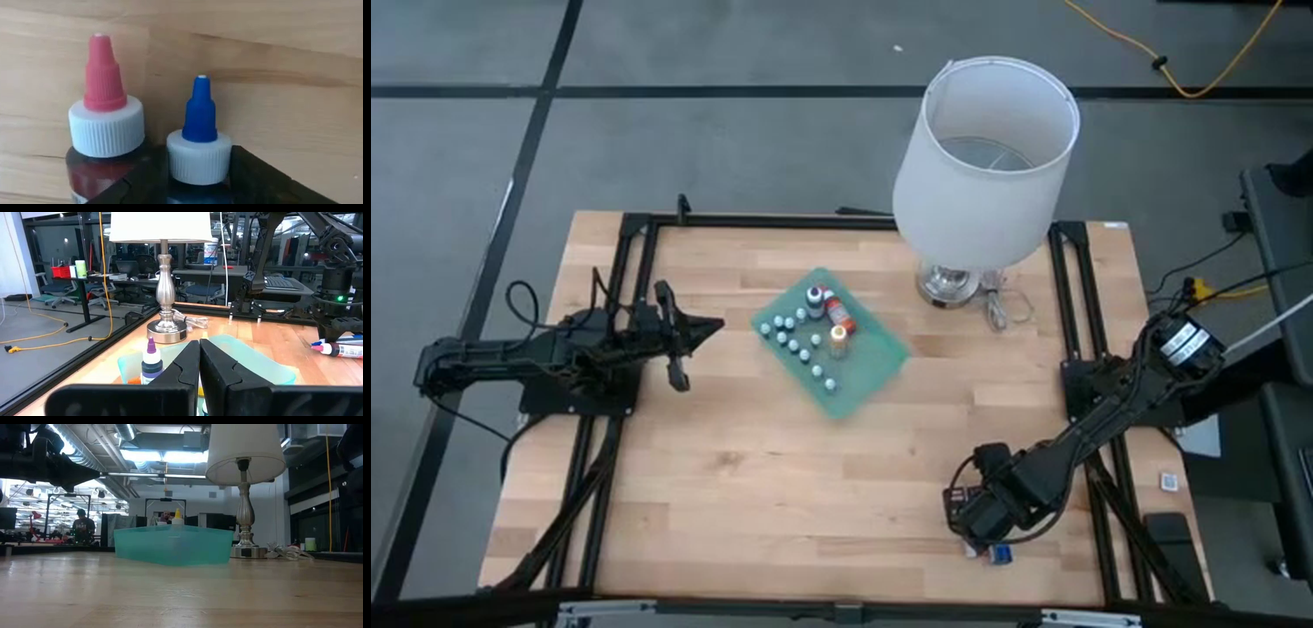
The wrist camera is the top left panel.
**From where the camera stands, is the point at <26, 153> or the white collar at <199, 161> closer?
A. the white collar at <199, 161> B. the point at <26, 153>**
A

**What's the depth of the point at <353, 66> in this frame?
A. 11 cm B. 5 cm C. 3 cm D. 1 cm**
A

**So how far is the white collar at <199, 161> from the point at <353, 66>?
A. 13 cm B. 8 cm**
B

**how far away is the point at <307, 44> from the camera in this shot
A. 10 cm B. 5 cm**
A

